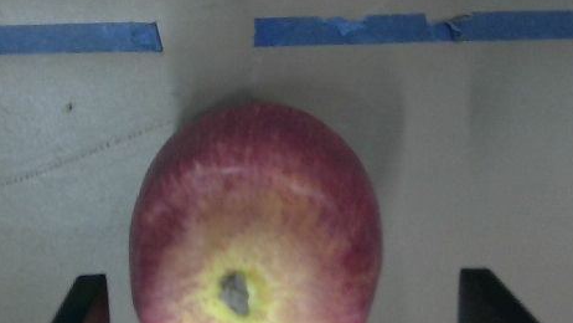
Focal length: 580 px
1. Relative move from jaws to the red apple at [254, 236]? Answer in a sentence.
The red apple at [254, 236] is 0.7 centimeters to the left, 1.8 centimeters up and 1.1 centimeters back.
